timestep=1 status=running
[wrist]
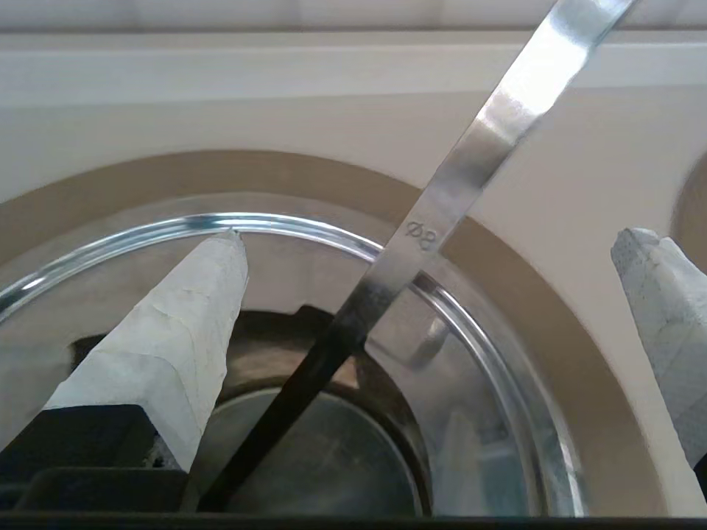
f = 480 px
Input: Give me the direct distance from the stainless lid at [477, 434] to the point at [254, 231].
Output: around 125 mm
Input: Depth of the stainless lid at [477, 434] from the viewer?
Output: around 170 mm
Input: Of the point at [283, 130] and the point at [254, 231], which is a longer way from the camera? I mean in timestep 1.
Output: the point at [283, 130]
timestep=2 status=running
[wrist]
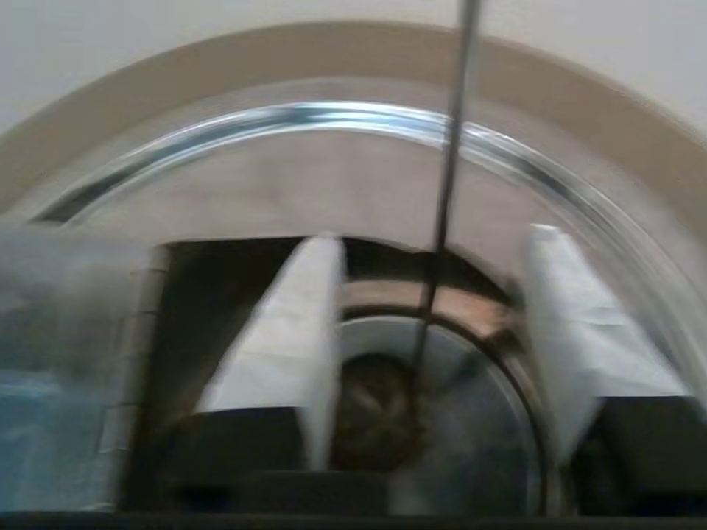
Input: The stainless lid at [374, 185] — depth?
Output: around 151 mm
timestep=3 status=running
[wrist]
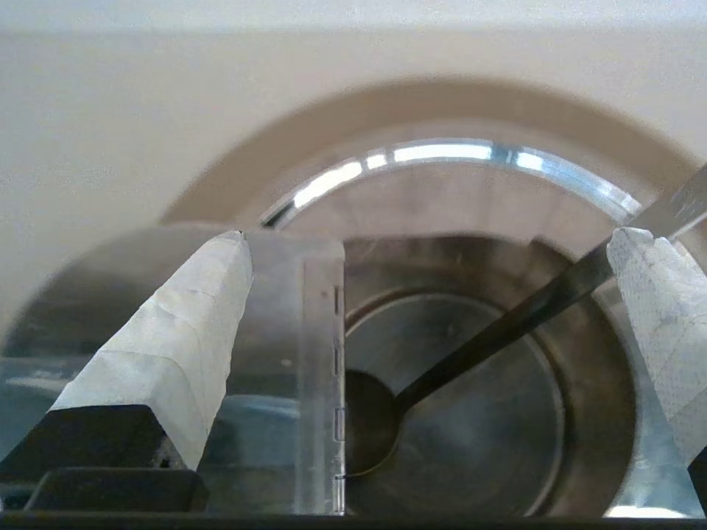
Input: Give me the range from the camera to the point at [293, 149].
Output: around 249 mm
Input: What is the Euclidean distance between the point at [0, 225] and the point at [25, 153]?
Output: around 44 mm
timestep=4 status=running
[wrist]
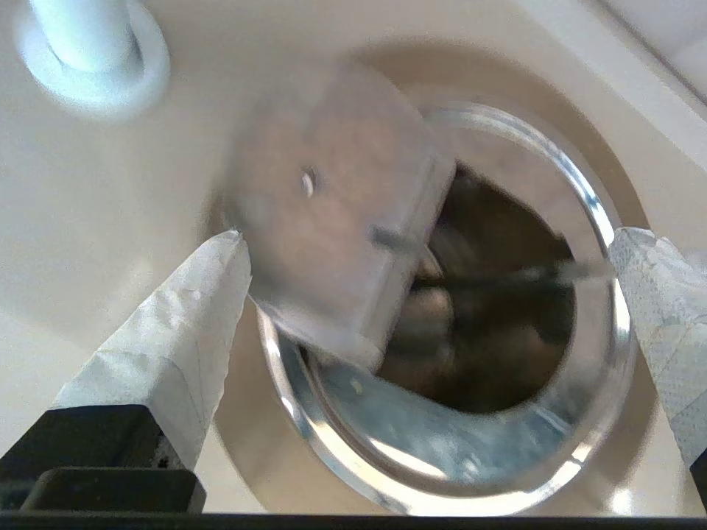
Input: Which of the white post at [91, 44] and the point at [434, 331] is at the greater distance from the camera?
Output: the point at [434, 331]
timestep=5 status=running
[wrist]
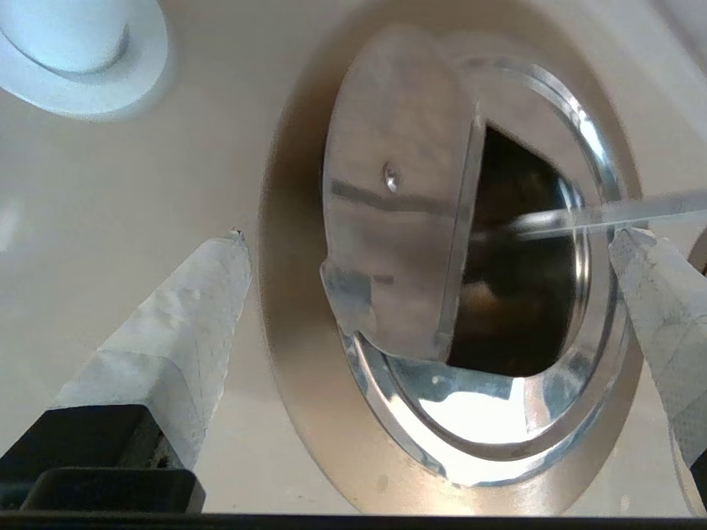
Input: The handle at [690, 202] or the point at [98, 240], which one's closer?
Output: the point at [98, 240]
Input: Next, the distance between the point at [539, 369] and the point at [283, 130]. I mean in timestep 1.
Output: around 172 mm
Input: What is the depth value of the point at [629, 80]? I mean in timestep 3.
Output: around 233 mm
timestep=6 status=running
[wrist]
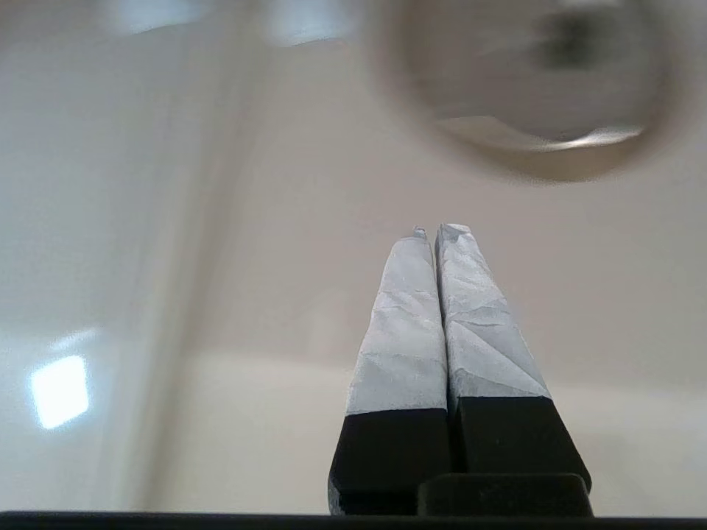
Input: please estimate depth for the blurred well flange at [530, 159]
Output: around 428 mm
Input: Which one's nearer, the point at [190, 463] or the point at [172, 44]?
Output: the point at [190, 463]
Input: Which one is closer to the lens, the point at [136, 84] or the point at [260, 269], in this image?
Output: the point at [260, 269]
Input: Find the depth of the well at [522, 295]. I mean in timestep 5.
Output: around 283 mm
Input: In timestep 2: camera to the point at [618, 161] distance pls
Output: around 137 mm
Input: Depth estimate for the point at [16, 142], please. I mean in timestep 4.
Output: around 223 mm
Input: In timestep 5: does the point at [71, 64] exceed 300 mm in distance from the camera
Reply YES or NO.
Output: NO
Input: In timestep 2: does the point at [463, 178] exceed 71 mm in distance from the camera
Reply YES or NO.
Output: YES
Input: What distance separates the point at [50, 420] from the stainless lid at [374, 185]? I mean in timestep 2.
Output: around 115 mm
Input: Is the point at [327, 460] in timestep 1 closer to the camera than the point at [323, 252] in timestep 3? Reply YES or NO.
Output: YES
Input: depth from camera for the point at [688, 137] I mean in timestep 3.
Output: around 216 mm
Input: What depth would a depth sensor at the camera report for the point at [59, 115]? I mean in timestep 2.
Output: around 184 mm
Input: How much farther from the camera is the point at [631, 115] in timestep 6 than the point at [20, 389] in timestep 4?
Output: 235 mm
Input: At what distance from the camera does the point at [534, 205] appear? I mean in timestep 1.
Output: around 228 mm
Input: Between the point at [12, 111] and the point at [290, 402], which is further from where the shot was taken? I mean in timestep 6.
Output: the point at [12, 111]
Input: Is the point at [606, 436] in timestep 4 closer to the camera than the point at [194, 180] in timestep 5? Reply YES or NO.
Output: NO
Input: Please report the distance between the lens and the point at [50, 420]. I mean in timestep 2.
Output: around 140 mm
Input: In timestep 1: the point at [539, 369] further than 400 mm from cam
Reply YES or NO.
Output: NO
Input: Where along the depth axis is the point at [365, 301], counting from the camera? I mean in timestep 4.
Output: around 248 mm
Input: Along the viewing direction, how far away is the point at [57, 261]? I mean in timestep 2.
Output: around 155 mm
